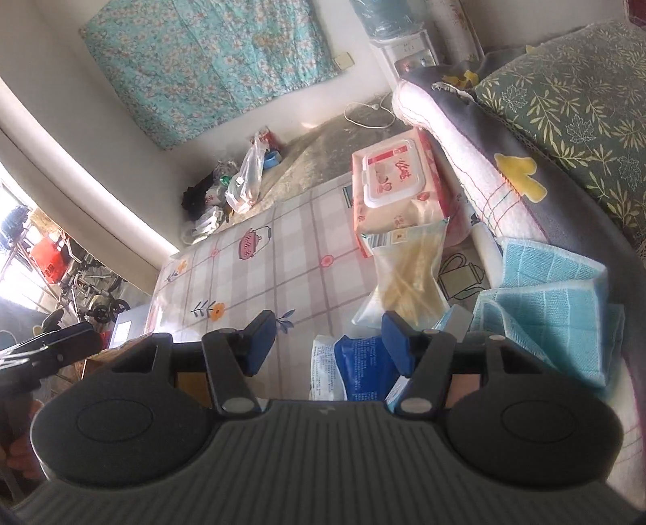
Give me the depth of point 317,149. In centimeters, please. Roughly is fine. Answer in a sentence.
Seen from the camera, point 317,149 lies at a depth of 160 cm.
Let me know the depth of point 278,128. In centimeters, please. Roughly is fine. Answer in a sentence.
Point 278,128 has a depth from the camera of 175 cm.
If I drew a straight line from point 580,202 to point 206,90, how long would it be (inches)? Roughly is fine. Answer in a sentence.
Measured in 3D, the distance from point 580,202 to point 206,90 is 71 in.
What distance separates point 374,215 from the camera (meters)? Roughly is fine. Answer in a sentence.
The camera is separated from point 374,215 by 0.34 m.
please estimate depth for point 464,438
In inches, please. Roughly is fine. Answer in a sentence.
Relative to the camera, point 464,438 sits at a depth of 2 in.
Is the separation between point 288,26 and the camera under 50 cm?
no
